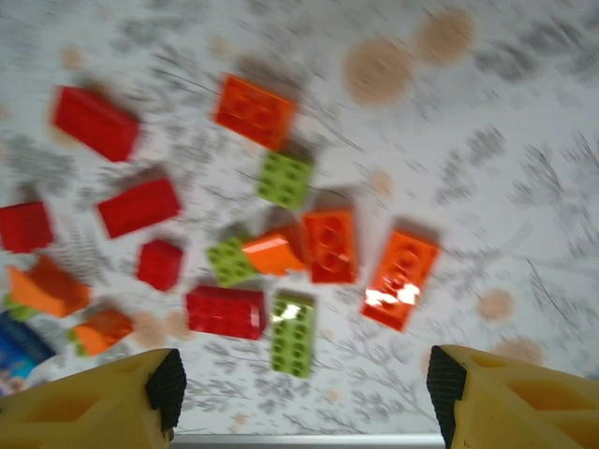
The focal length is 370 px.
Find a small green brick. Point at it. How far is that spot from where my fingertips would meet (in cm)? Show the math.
Where the fingertips would meet: at (306, 363), depth ≈ 9.3 cm
Small green brick: at (285, 175), depth ≈ 23.1 cm
Forward = object depth − fingertip depth = 23.1 − 9.3 = 13.8 cm
Right of the fingertips ≈ -1.2 cm
Down from the fingertips ≈ -6.6 cm
Straight-line distance = √(forward² + right² + down²) = √(13.8² + (-1.2)² + (-6.6)²) = 15.3 cm
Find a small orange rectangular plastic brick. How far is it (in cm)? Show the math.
Position in the image: (408, 259)
Edges: (377, 269), (420, 289)
Span in pixels = √((420 − 377)² + (289 − 269)²) = 47 px
Real span ≈ 2.9 cm
Depth = focal length × real span ÷ span in pixels = 370 × 2.9 ÷ 47 = 22.8 cm
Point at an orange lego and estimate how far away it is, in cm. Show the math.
Position in the image: (260, 116)
Edges: (222, 98), (288, 129)
Span in pixels = √((288 − 222)² + (129 − 98)²) = 73 px
Real span ≈ 4.7 cm
Depth = focal length × real span ÷ span in pixels = 370 × 4.7 ÷ 73 = 23.8 cm
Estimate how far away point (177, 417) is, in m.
0.090
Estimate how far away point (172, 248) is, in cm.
29.6
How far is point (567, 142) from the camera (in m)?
0.195
